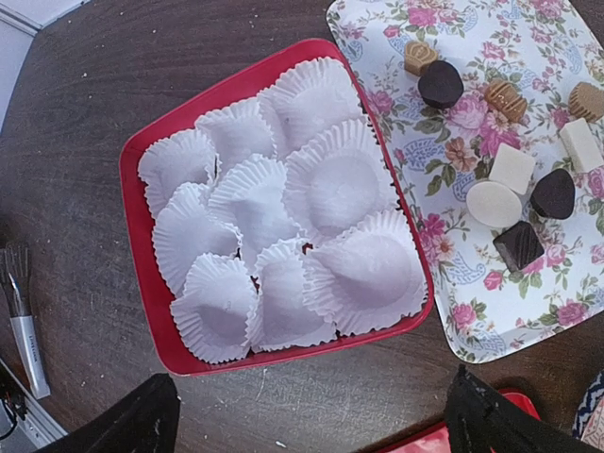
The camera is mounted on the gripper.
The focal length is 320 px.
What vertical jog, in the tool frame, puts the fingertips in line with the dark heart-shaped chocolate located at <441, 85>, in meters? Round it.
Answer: Move 0.10 m up.
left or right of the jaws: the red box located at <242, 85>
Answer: Hmm, left.
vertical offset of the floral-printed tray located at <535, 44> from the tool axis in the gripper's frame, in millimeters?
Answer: It's 145 mm up.
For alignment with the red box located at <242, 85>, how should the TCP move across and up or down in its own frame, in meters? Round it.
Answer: Go 0.05 m to the left and 0.09 m up.
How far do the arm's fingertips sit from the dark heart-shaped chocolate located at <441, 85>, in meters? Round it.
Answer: Estimated at 0.20 m.
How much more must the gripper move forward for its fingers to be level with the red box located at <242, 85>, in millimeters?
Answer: Estimated 165 mm.
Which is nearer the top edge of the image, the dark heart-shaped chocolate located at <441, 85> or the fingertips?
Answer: The dark heart-shaped chocolate located at <441, 85> is nearer the top of the image than the fingertips.
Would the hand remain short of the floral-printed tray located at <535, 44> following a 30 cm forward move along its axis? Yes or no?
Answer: no
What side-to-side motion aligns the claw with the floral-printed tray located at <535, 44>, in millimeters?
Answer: 181 mm to the right or so.
